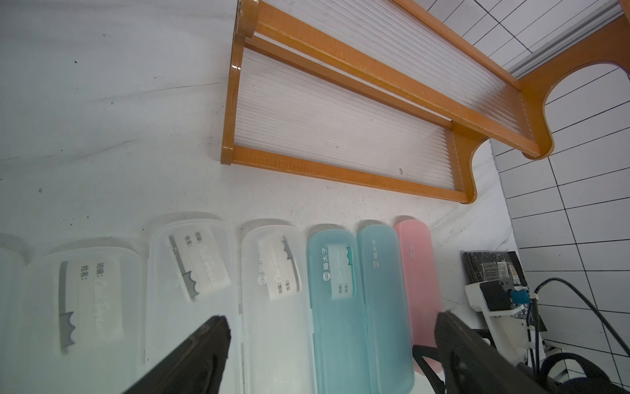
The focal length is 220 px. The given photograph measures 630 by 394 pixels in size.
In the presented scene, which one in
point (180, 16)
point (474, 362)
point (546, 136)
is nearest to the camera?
point (474, 362)

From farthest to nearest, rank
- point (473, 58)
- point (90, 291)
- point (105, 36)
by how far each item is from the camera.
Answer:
1. point (473, 58)
2. point (105, 36)
3. point (90, 291)

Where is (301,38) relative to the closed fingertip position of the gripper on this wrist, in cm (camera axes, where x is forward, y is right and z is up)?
(7.2, -1.6, 16.3)

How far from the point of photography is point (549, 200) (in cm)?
55.9

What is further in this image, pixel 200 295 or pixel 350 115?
pixel 350 115

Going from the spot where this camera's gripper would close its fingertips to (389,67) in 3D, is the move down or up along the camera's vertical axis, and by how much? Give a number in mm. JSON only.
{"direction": "up", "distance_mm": 169}

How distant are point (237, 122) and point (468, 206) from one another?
52.1 centimetres

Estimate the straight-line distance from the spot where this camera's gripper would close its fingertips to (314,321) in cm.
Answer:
20.4

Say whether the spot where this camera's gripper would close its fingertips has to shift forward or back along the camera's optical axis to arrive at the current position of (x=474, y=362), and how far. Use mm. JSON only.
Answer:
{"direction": "back", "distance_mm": 20}

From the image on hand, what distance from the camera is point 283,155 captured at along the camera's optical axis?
1.007 ft

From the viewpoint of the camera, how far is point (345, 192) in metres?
0.353

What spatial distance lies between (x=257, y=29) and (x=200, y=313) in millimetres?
245

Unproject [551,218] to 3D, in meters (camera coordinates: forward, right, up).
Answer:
(0.552, 0.571, -0.050)

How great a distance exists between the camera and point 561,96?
1.780 feet

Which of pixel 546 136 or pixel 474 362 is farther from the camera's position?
pixel 546 136

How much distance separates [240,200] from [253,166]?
42mm

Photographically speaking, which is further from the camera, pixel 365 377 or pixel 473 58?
pixel 473 58

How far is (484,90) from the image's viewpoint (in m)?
0.326

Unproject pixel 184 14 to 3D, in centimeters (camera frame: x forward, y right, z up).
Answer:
(29.0, -18.2, 22.5)

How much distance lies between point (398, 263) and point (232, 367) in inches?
10.13

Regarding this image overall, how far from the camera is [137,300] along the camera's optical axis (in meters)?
0.203

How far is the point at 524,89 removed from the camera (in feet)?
1.300

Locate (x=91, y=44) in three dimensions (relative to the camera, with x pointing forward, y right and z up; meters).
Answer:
(0.232, -0.244, 0.150)

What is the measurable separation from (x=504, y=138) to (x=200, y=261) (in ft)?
1.368

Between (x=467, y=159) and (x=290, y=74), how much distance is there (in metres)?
0.406

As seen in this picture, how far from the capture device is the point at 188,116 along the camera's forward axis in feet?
0.859

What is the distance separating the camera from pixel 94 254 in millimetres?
196
